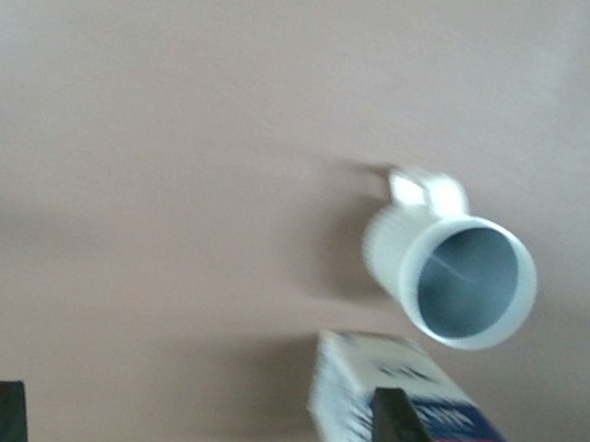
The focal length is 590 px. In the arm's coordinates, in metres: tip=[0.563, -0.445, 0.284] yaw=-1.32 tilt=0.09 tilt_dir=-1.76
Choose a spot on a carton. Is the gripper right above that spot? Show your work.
Carton: at (452, 419)
Spot straight below the gripper: (194, 231)
Error right in the image: about 0.150 m
Error up in the image: about -0.096 m
Image right, in the arm's axes = (cos(yaw), sin(yaw)) = (cos(-1.32), sin(-1.32)) = (0.248, -0.969)
Image up, in the arm's axes = (-sin(yaw), cos(yaw)) = (0.969, 0.248)
Move = error right * image right + error up * image up = 0.150 * (0.248, -0.969) + (-0.096) * (0.969, 0.248) = (-0.056, -0.169) m
New position = tip + move = (0.563, -0.445) + (-0.056, -0.169) = (0.507, -0.614) m
Length of the move = sqrt((-0.056)^2 + (-0.169)^2) = 0.178 m
Lined up (within 0.02 m)? 0.178 >= 0.02, so no
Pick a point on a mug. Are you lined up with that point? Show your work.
Mug: at (455, 271)
Spot straight below the gripper: (194, 231)
Error right in the image: about 0.200 m
Error up in the image: about -0.036 m
Image right, in the arm's axes = (cos(yaw), sin(yaw)) = (cos(-1.32), sin(-1.32)) = (0.248, -0.969)
Image up, in the arm's axes = (-sin(yaw), cos(yaw)) = (0.969, 0.248)
Move = error right * image right + error up * image up = 0.200 * (0.248, -0.969) + (-0.036) * (0.969, 0.248) = (0.015, -0.203) m
New position = tip + move = (0.563, -0.445) + (0.015, -0.203) = (0.578, -0.648) m
Length of the move = sqrt(0.015^2 + (-0.203)^2) = 0.204 m
Lined up (within 0.02 m)? 0.204 >= 0.02, so no
